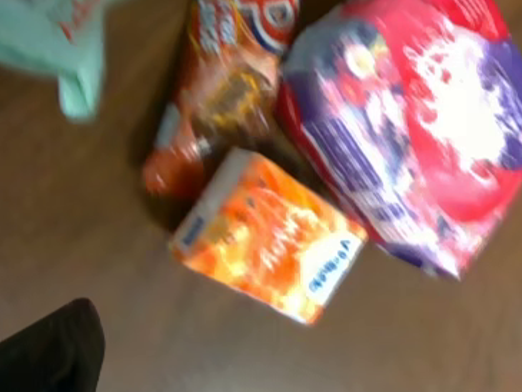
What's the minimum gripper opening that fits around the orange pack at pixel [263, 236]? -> 5.2 centimeters.
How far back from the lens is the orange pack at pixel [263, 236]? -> 19.8 centimeters.
